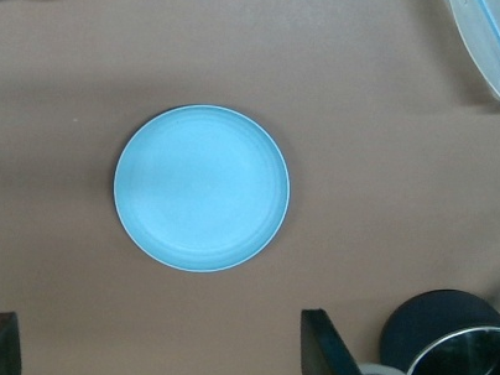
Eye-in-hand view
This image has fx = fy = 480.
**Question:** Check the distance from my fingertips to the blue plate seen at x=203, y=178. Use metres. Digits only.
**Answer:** 0.404

